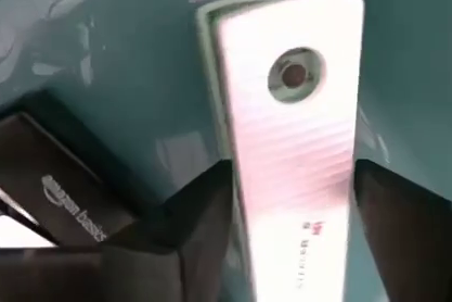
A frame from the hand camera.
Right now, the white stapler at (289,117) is 2.8 centimetres from the gripper tips.
